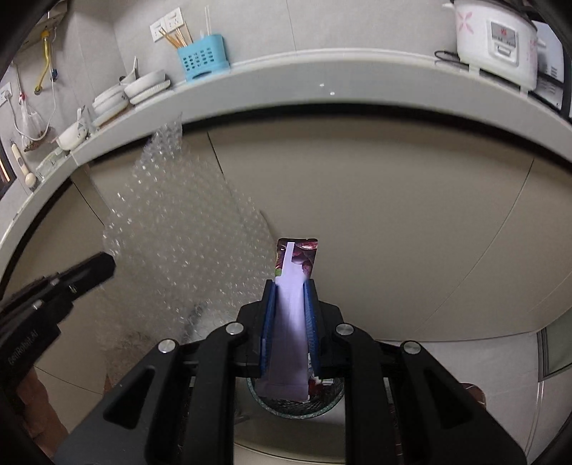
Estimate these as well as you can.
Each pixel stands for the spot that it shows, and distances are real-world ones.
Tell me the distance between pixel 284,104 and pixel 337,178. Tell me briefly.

About 3.9 inches.

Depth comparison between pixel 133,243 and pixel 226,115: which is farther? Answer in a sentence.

Pixel 226,115 is further.

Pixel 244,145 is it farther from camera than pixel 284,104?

Yep

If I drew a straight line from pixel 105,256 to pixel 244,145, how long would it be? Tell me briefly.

Roughly 7.1 inches in a straight line.

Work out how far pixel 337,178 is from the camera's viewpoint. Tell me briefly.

Approximately 9.1 inches.

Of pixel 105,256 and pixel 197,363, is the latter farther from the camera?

Nope

